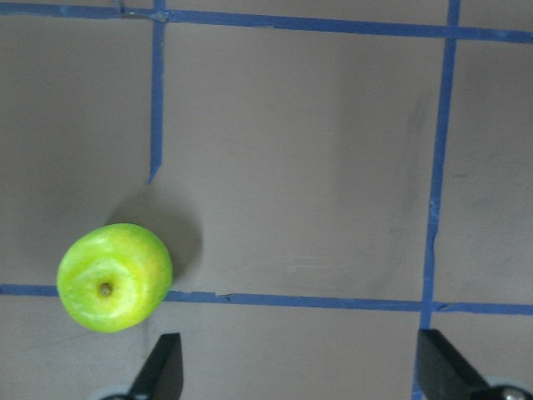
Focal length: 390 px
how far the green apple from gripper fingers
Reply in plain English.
It's 16.0 cm.
